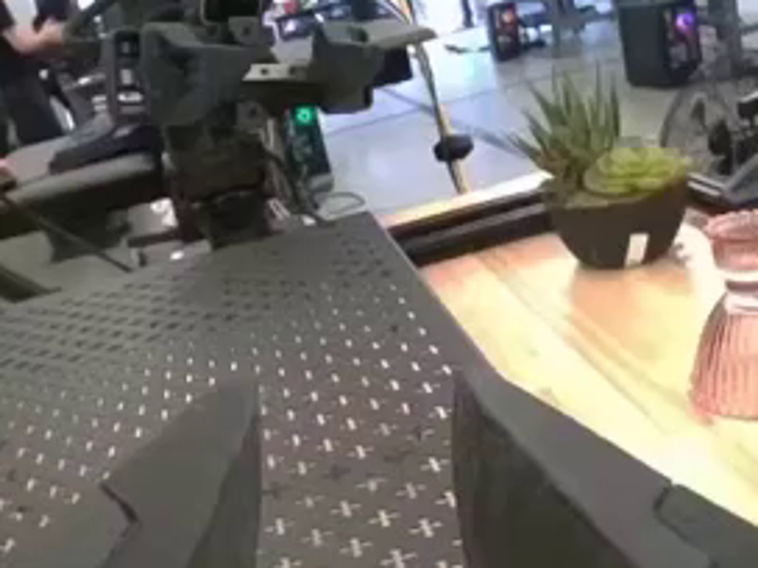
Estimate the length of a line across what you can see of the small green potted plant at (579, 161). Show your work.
True size: about 14.3 cm
Endpoints: (530, 115), (669, 244)
Size in pixels = sqrt((669 - 530)^2 + (244 - 115)^2) = 190 px
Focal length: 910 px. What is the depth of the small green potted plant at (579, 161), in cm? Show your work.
Depth = focal length * true size / size in pixels = 910 * 14.3 / 190 = 68.5 cm
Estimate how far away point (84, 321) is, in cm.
39.2
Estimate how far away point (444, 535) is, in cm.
19.9
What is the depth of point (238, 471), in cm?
8.1
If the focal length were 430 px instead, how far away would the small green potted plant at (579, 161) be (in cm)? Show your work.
Depth = focal length * true size / size in pixels = 430 * 14.3 / 190 = 32.4 cm
